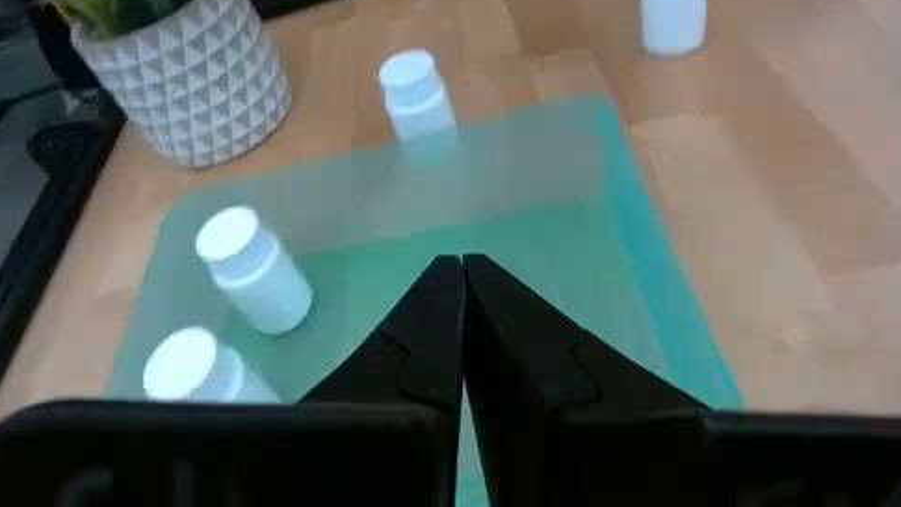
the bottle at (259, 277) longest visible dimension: 3 inches
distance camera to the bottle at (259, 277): 12 inches
